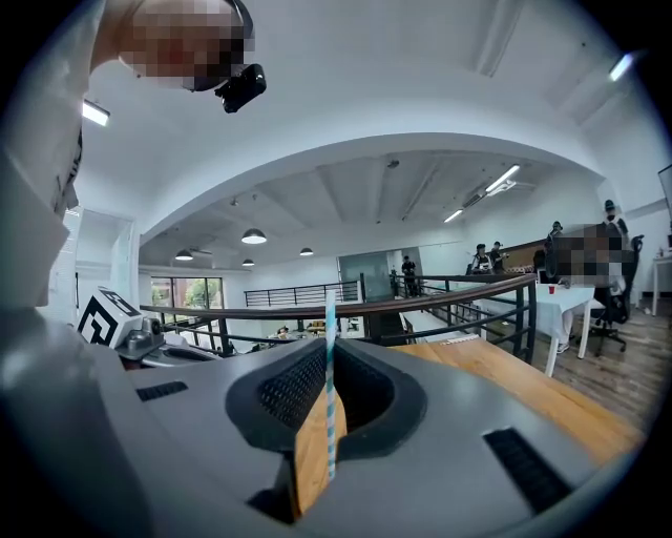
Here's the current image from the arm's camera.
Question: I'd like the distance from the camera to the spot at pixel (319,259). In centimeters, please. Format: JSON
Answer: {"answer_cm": 684.0}

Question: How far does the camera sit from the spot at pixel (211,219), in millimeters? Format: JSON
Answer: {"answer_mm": 4240}

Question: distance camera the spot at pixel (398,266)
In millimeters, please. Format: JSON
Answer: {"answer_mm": 6439}

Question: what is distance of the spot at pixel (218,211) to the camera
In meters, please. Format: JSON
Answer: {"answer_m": 3.986}

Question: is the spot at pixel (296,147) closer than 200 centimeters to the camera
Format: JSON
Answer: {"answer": true}

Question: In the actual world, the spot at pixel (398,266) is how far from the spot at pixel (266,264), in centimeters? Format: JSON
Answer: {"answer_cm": 596.4}

